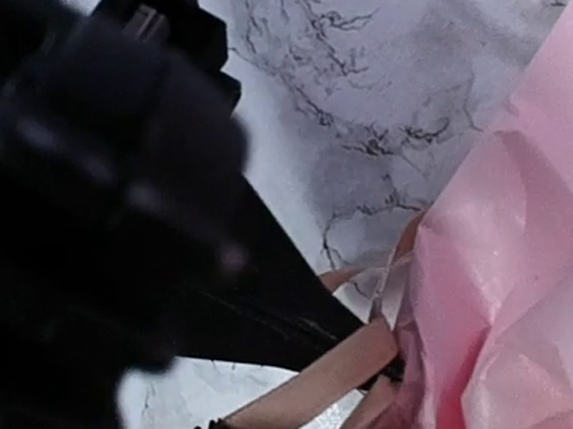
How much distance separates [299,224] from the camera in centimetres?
22.2

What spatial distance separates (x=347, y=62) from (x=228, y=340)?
0.562ft

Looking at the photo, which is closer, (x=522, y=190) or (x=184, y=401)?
(x=522, y=190)

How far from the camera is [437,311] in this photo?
0.13m

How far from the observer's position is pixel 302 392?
0.11m

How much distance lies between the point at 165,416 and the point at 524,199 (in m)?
0.18

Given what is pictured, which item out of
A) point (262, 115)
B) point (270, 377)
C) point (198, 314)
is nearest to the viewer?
point (198, 314)

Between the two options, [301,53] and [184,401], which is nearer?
[184,401]

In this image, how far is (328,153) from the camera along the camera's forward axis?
0.23 m

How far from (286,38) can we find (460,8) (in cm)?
9.6

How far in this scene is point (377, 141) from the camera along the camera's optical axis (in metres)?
0.21

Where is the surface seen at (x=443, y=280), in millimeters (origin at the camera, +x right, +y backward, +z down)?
(42, -133, 17)

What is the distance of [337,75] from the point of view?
0.24 metres

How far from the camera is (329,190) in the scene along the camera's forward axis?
0.721ft

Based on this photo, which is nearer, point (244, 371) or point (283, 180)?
point (244, 371)

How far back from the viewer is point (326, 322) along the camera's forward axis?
11.4 centimetres

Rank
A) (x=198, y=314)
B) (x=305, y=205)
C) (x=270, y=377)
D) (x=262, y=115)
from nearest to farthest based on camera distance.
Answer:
(x=198, y=314) → (x=270, y=377) → (x=305, y=205) → (x=262, y=115)

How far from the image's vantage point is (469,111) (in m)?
0.20

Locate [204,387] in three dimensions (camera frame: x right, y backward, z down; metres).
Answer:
(-0.034, -0.216, 0.076)

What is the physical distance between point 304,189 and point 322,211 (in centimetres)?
1.6

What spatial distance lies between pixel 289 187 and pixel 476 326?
12.5 cm

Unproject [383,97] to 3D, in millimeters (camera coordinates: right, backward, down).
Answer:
(43, -221, -50)
